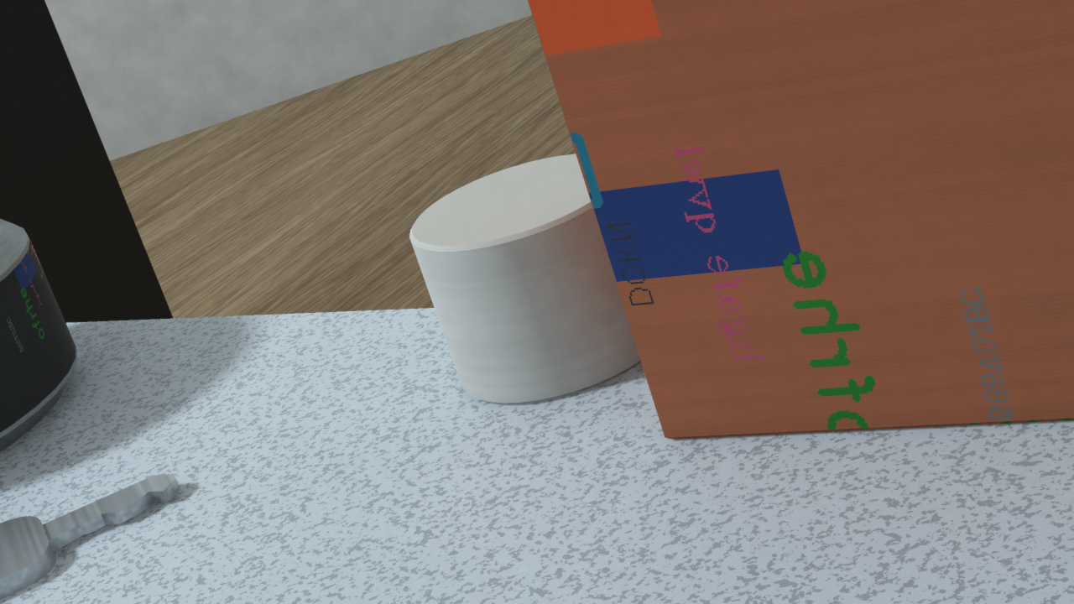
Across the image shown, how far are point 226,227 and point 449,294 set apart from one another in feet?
9.14

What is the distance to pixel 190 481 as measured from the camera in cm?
34.1

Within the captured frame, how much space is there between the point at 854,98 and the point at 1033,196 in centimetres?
2.6

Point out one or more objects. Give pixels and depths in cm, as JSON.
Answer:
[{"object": "cylinder", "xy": [524, 284], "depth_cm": 31.8}]

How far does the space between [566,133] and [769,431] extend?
2.70 meters

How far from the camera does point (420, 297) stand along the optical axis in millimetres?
2504

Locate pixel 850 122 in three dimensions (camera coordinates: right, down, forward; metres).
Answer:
(0.042, -0.024, 0.261)

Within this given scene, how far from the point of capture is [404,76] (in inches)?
143.03

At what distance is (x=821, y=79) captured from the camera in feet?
0.85

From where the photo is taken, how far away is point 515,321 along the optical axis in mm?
321

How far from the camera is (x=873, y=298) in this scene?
271 mm

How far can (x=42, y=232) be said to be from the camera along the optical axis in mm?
1811

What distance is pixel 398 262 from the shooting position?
266.0 centimetres

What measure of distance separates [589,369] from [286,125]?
3291 mm

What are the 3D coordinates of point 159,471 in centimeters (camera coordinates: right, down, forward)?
(-6.7, 3.0, 35.0)

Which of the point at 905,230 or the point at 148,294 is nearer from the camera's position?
the point at 905,230

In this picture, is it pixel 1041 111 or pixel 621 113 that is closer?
pixel 1041 111

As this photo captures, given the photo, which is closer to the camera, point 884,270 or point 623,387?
point 884,270
